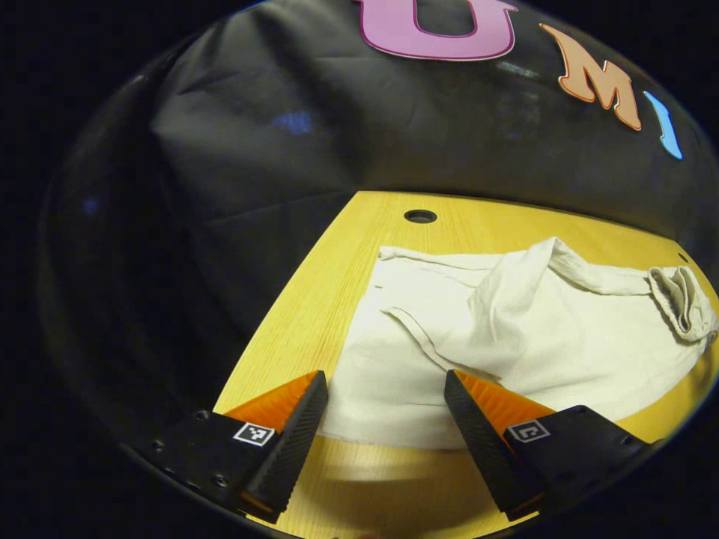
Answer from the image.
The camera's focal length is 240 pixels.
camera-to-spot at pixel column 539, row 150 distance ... 313 mm
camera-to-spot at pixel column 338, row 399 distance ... 133 mm
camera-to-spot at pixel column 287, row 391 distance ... 111 mm
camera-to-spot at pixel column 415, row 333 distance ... 168 mm
